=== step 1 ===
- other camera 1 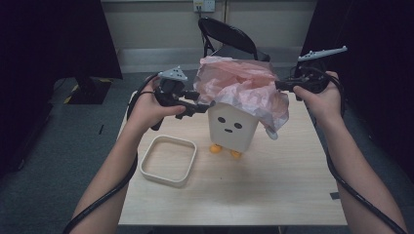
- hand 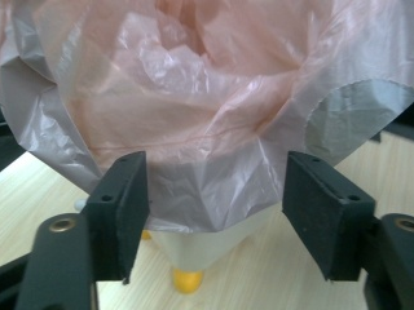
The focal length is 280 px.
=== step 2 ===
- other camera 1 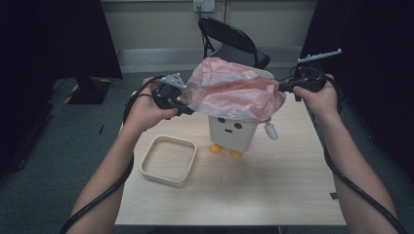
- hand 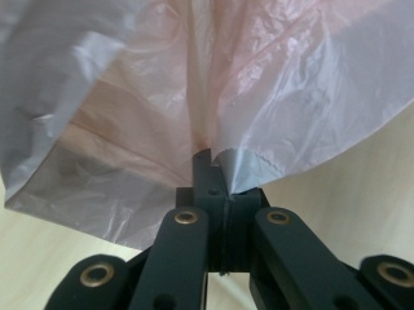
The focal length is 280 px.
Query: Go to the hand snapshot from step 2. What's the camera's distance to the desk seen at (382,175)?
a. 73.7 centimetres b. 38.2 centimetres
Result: b
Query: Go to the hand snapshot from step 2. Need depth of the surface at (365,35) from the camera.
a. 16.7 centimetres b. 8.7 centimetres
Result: b
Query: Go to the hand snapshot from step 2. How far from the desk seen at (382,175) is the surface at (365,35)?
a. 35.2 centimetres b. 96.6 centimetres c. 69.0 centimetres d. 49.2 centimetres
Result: a
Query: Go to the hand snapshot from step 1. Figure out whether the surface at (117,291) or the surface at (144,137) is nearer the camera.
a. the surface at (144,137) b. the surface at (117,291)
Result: a
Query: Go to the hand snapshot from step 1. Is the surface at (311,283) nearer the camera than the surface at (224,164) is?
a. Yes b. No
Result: b
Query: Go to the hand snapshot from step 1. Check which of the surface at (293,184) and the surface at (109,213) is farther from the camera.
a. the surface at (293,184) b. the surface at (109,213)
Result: a
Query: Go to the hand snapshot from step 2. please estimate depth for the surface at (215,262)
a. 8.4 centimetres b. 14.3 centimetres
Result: a
